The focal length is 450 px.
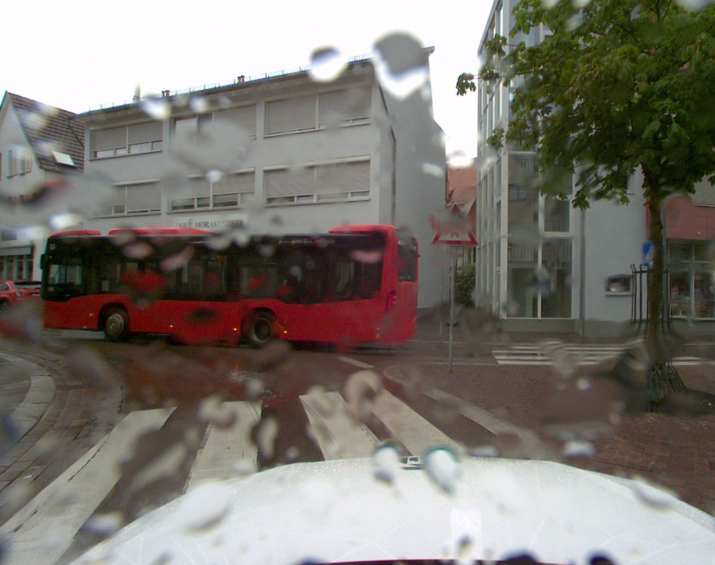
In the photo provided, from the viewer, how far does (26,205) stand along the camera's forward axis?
2651 cm

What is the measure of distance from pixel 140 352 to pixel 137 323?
839 mm

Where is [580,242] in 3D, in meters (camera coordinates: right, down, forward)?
(7.75, -1.37, 14.77)

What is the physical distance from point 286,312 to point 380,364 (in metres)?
2.65

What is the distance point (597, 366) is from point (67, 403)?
8435 millimetres

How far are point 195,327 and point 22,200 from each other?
21.3 meters

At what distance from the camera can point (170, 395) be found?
12.1 metres

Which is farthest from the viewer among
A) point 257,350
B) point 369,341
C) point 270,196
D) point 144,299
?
point 270,196

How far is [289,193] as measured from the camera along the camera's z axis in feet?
58.9

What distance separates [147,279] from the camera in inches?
522

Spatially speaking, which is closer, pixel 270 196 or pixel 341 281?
pixel 341 281

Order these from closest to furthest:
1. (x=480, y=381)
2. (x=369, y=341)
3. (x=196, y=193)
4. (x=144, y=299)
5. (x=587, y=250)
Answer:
(x=480, y=381)
(x=369, y=341)
(x=144, y=299)
(x=587, y=250)
(x=196, y=193)

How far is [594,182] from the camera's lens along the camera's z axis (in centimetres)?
727

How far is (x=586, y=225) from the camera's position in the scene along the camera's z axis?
14.6m

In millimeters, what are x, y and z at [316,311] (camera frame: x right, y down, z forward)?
(-921, 683, 10949)

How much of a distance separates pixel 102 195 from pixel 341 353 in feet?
58.0

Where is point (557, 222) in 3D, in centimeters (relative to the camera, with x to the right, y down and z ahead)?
(819, -241, 1747)

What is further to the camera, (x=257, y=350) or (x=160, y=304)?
(x=160, y=304)

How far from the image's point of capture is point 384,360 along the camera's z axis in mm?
9478

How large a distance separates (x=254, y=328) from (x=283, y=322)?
1.03m

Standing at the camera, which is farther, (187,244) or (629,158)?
(187,244)

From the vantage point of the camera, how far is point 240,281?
1416cm

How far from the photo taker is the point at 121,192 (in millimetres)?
22298
